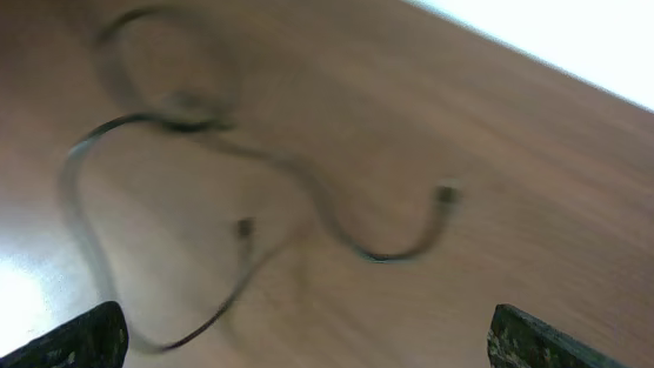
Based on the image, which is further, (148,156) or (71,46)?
(71,46)

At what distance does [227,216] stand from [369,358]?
0.217 m

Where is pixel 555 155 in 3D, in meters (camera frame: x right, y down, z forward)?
(0.250, -0.031, 0.428)

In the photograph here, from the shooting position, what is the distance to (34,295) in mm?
434

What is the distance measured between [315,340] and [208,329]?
116 millimetres

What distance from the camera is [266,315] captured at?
15.85 inches

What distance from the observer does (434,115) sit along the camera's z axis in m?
0.457

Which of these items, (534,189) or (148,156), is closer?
(534,189)

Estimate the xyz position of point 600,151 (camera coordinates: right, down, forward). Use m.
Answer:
(0.297, -0.036, 0.425)

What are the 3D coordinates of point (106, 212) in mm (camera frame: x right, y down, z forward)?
(-273, 35, 459)

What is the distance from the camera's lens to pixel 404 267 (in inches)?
15.96

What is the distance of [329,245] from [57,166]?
1.241 ft

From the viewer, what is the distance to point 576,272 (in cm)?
38.9

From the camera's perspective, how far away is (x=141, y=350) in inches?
15.85

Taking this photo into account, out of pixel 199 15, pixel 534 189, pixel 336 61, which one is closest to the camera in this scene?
pixel 534 189

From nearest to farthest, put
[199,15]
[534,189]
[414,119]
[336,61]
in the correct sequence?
[534,189] < [414,119] < [336,61] < [199,15]

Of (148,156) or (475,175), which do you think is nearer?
(475,175)

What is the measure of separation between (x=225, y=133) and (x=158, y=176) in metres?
0.100

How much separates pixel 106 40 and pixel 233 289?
41.9 cm

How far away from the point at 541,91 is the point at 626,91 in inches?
3.32

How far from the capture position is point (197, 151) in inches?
18.63

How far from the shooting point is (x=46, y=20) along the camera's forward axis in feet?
1.874

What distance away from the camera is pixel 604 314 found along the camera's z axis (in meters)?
0.375
